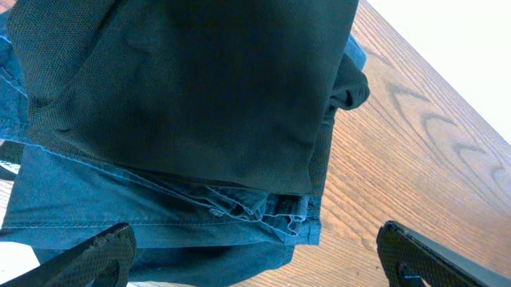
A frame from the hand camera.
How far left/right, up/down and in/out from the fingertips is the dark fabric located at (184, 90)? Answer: The TCP reaches the dark fabric located at (184, 90) after a tool-frame translation of 4.5 centimeters left, 3.2 centimeters up and 8.7 centimeters forward.
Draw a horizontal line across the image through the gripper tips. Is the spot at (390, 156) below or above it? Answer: In the image, the spot at (390, 156) is above the gripper tips.
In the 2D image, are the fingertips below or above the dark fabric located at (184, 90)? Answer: The fingertips appear below the dark fabric located at (184, 90) in the 2D image.
